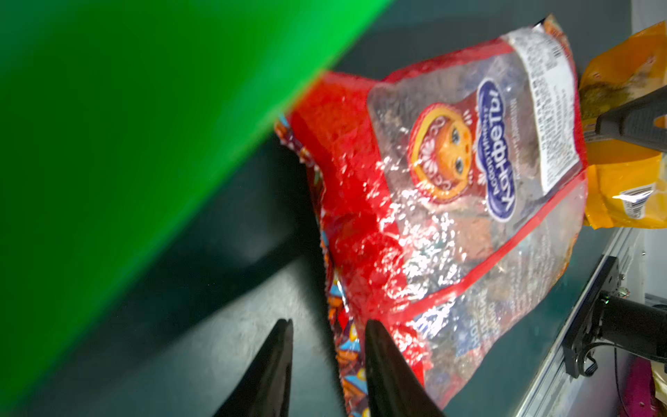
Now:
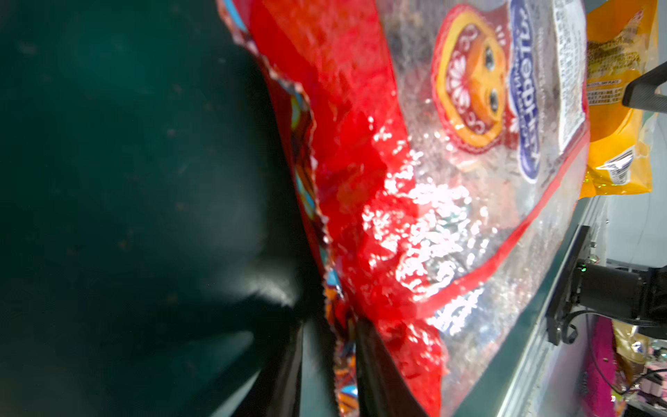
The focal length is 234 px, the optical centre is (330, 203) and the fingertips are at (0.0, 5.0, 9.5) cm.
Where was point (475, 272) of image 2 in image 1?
[446, 289]
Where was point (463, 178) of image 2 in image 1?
[432, 218]
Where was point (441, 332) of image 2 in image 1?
[418, 332]
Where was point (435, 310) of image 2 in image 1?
[414, 316]
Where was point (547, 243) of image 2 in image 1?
[531, 271]
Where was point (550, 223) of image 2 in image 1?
[534, 253]
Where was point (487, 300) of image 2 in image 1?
[462, 313]
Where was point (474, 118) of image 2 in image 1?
[441, 179]
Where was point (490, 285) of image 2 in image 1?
[463, 301]
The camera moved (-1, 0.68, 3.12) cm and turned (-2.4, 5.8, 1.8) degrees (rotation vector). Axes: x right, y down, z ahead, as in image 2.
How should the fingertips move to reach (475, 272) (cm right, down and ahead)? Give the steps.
Match in image 1: (446, 289)
Lens distortion: small
With the camera's turn undone = (446, 289) rotated by (2.4, -5.8, -1.8) degrees = (419, 272)
Parallax in x = 419 - 475 = -56 px
Pixels from centre = 419 - 330 = 89 px
Depth = (focal length · move right - pixels from centre · move ahead) / parallax = (234 · (-1) - 89 · 3.12) / (-56) = (-234 - 277.68) / (-56) = -511.68 / (-56) = 9.1 cm
Right of the camera ≈ 5.7 cm
Down from the camera ≈ 2.5 cm
Offset = (right, down, depth) - fingertips = (5.7, 2.5, 9.1) - (0.0, 5.0, 9.5) = (5.7, -2.5, -0.4) cm
Between the fingers? no
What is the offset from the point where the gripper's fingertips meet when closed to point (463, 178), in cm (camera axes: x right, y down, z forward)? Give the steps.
Match in image 1: (432, 218)
Lens distortion: small
With the camera's turn undone = (432, 218) rotated by (2.4, -5.8, -1.8) degrees = (405, 205)
Parallax in x = 405 - 463 = -58 px
Pixels from centre = 405 - 330 = 75 px
Depth = (focal length · move right - pixels from centre · move ahead) / parallax = (234 · (-1) - 75 · 3.12) / (-58) = (-234 - 234) / (-58) = -468 / (-58) = 8.1 cm
Right of the camera = (x - centre x) · depth / focal length = (463 - 330) · 8.1 / 234 = 4.6 cm
Down from the camera = (y - centre y) · depth / focal length = (178 - 203) · 8.1 / 234 = -0.9 cm
Offset = (right, down, depth) - fingertips = (4.6, -0.9, 8.1) - (0.0, 5.0, 9.5) = (4.6, -5.9, -1.4) cm
Between the fingers? no
